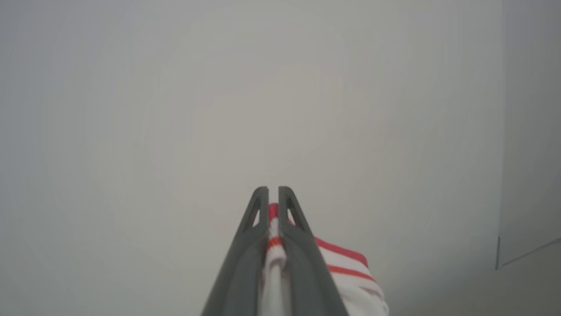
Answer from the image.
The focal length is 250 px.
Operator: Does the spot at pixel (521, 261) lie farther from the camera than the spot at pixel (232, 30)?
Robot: Yes
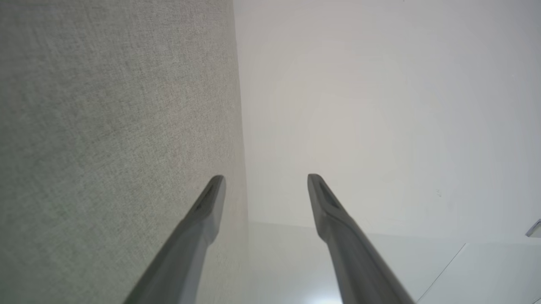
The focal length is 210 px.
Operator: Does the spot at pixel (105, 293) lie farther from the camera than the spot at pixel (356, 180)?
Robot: No
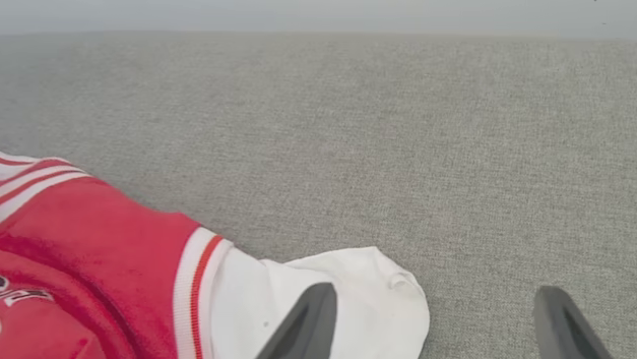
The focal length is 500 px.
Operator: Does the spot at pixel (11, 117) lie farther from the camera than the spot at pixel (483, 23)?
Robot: No
